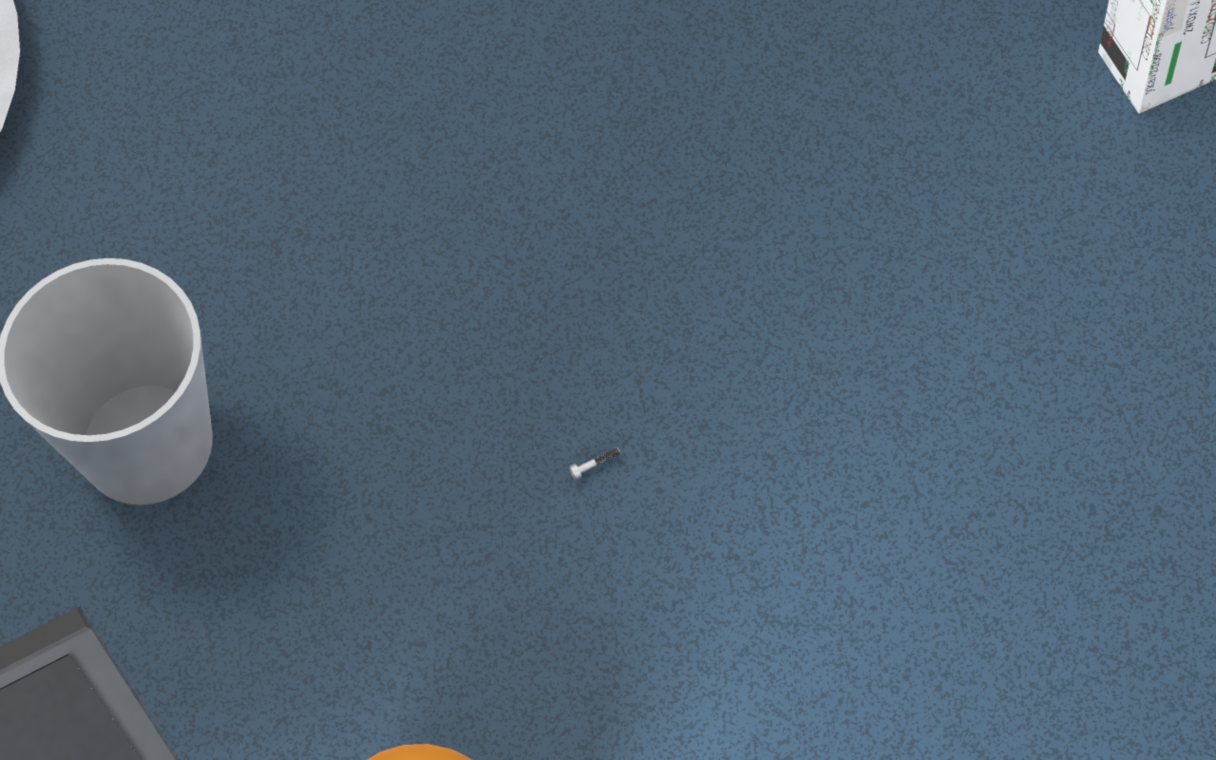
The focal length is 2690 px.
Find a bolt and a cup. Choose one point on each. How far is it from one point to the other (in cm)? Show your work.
Bolt: at (592, 464), depth ≈ 123.2 cm
Cup: at (112, 376), depth ≈ 125.0 cm
Offset across the image ≈ 22.7 cm
Depth offset = 125.0 − 123.2 = 1.8 cm
Distance = √(offset across the image² + depth offset²) = √(22.7² + 1.8²) = 22.8 cm
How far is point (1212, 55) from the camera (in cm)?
128.5
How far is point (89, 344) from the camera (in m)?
1.225
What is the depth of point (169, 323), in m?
1.207
